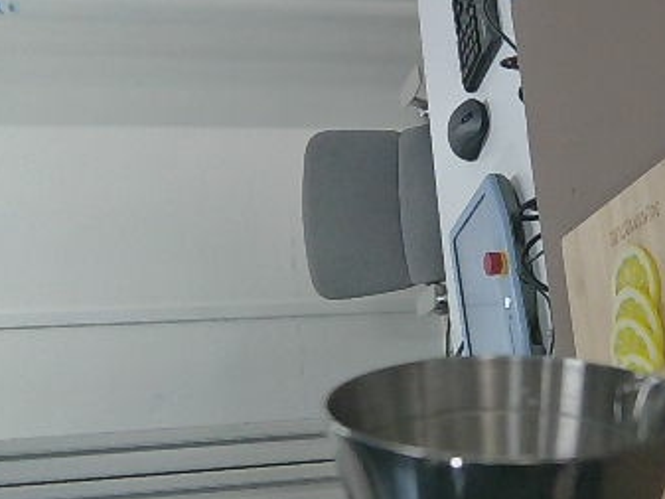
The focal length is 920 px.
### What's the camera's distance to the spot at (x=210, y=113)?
Looks like 289.3 cm.

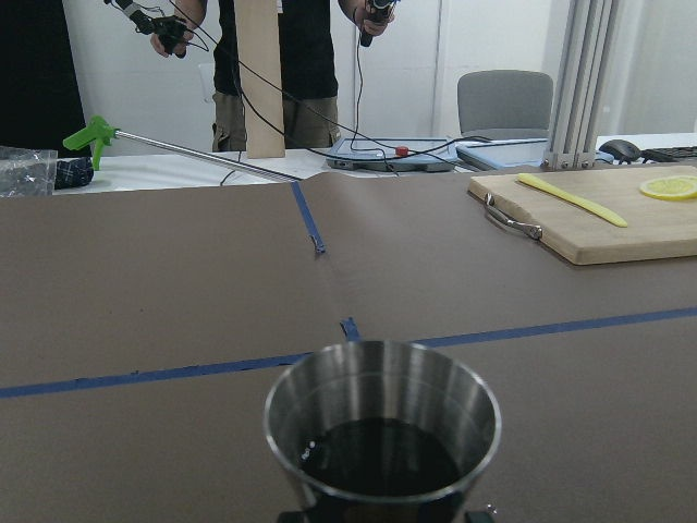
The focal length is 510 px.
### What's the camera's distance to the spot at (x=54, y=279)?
Looks like 41.7 cm.

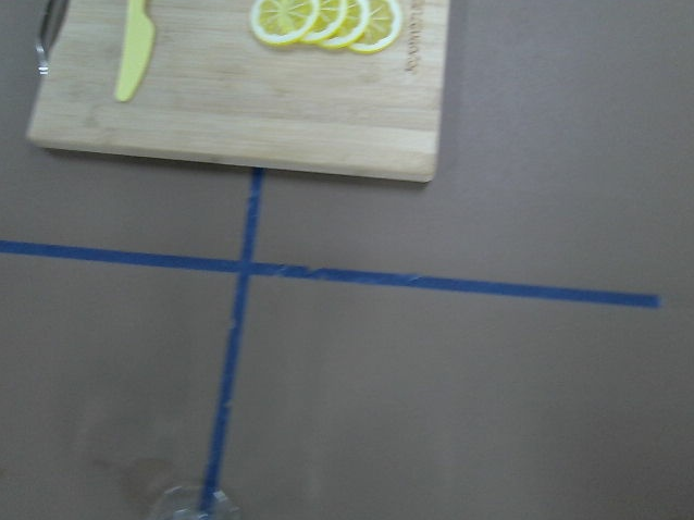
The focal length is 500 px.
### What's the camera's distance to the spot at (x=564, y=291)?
Looks like 39.3 cm.

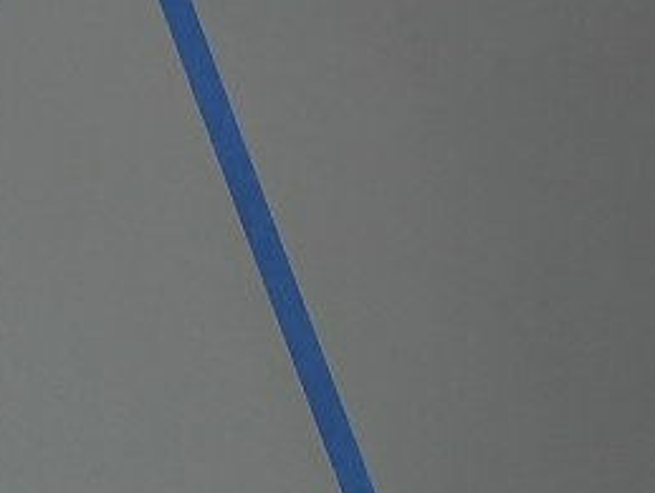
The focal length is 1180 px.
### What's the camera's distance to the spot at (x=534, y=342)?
Looks like 39.6 cm.

